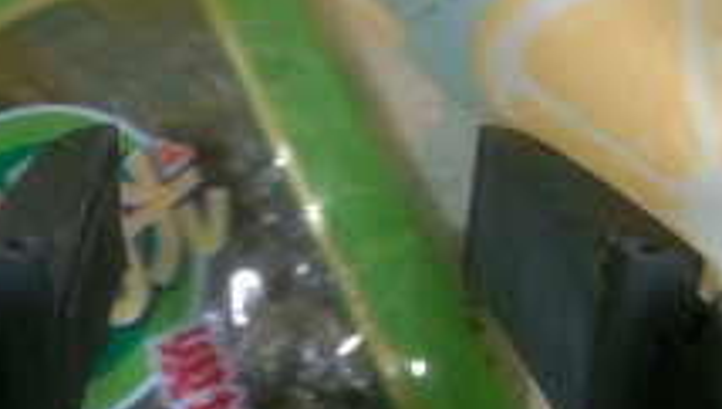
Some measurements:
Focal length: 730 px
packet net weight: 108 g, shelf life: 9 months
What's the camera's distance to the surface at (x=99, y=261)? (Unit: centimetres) 7.9 centimetres
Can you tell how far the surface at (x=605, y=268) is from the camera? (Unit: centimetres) 7.6 centimetres
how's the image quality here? It's soft and blurry, with some bright glare spots.
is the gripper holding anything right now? no, the jaws are open
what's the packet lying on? a surface with a citrus slice print
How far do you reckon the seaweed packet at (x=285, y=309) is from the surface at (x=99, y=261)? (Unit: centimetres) 3.8 centimetres
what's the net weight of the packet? 108 g
